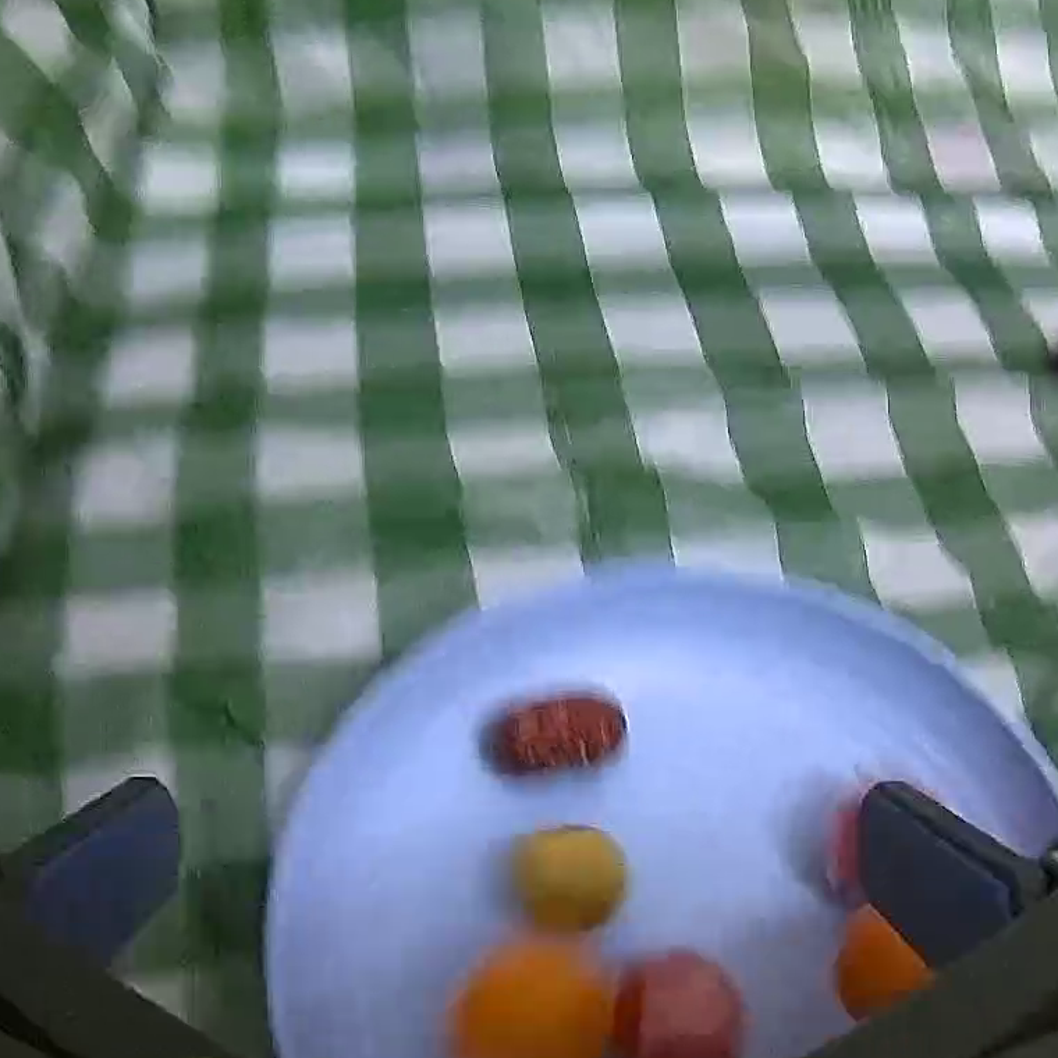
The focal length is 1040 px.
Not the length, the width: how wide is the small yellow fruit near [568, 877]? It measures about 2.7 cm.
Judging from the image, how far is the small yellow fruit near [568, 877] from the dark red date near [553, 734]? Around 3.7 cm.
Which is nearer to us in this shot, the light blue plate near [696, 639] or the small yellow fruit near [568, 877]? The nearer one is the small yellow fruit.
